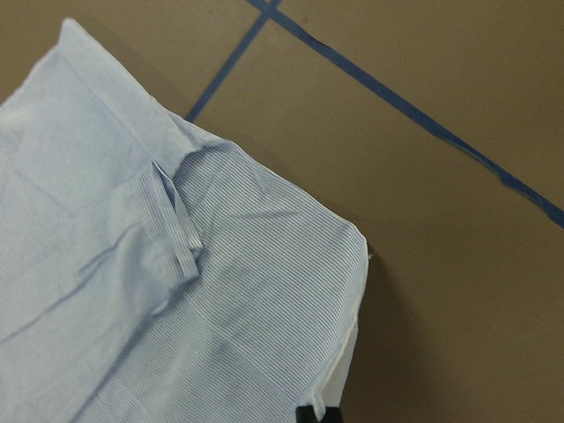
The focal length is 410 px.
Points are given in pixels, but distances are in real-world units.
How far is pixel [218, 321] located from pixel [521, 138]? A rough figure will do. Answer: 292 mm
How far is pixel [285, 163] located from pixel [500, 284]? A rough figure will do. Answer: 198 mm
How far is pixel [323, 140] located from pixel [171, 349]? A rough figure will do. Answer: 238 mm
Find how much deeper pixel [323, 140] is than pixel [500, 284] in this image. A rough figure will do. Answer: 50 mm
